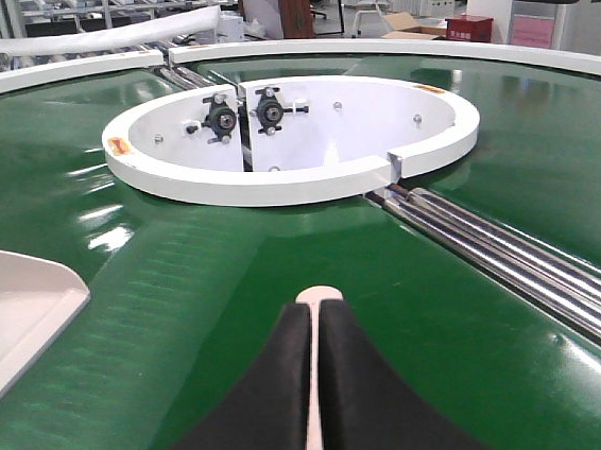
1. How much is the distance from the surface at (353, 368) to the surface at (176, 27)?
78.2 inches.
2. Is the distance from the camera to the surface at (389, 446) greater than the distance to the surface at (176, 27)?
No.
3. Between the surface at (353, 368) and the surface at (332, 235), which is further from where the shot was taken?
The surface at (332, 235).
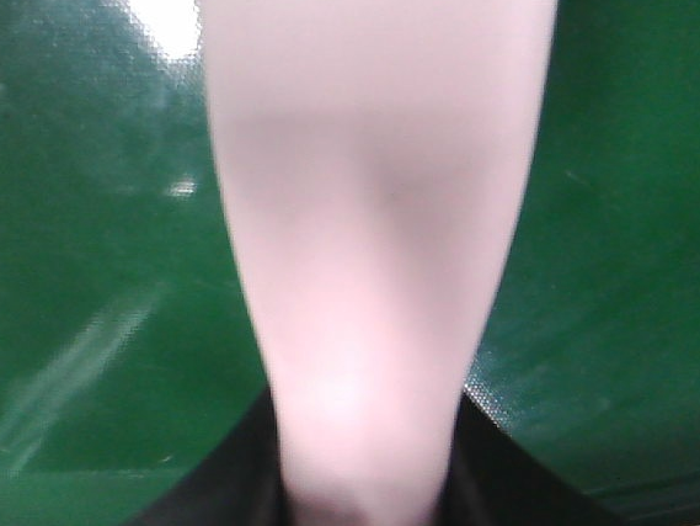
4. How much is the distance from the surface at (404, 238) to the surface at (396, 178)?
0.3 inches.
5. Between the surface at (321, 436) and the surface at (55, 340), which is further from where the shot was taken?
The surface at (55, 340).
